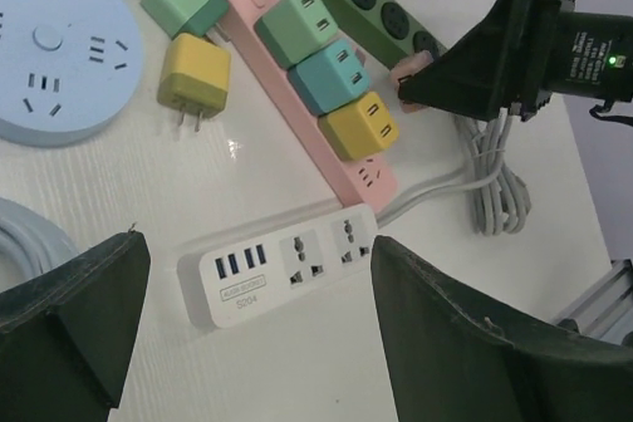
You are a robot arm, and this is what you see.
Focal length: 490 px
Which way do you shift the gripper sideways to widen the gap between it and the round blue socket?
Right
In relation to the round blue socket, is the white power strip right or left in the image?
Right
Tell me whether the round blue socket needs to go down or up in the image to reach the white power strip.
Down
